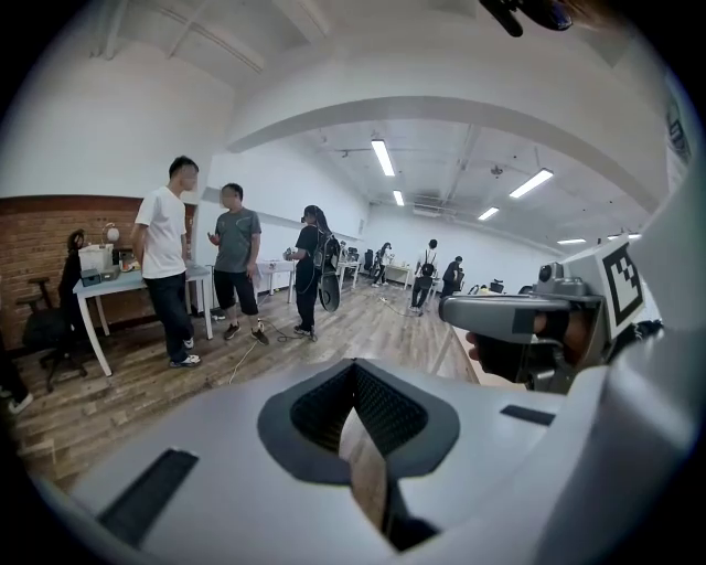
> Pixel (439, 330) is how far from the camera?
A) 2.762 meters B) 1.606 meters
A
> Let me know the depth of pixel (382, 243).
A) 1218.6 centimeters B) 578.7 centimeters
B
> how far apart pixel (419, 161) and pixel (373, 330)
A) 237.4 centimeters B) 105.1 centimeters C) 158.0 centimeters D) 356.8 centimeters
D
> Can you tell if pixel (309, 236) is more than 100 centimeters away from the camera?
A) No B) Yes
B
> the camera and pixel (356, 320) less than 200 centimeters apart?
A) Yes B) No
B
